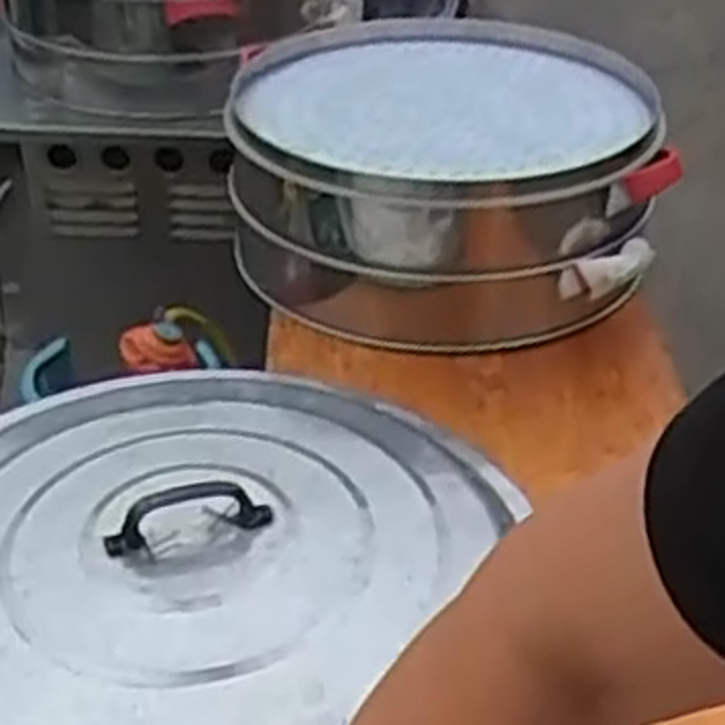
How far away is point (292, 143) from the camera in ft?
4.21

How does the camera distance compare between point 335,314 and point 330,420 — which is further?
point 335,314

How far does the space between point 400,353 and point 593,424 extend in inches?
8.91

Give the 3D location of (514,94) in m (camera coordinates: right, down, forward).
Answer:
(0.168, -0.297, 1.348)

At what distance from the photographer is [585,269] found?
1.22 meters

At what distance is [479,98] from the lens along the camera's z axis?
1.34 m

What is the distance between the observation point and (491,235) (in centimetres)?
117.1

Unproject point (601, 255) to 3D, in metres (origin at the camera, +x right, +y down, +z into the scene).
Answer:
(0.239, -0.107, 1.214)

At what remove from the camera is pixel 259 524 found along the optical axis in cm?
93.8

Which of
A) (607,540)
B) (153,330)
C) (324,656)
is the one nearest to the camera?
(607,540)

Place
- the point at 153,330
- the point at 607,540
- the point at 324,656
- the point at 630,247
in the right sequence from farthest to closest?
the point at 153,330 > the point at 630,247 > the point at 324,656 > the point at 607,540

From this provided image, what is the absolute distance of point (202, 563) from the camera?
36.47 inches

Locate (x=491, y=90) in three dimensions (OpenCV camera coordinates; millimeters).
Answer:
(144, -304, 1361)

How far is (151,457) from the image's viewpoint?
1.01m

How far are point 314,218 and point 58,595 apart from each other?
0.63 m

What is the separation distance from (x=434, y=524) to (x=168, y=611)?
0.21m

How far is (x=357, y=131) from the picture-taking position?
128.7cm

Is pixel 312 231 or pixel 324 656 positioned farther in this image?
pixel 312 231

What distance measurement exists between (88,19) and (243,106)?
0.45 m

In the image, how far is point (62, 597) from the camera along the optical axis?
0.89m

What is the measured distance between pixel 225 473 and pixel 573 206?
0.44 m

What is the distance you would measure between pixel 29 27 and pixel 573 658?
1634mm

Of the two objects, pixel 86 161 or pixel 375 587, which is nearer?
pixel 375 587
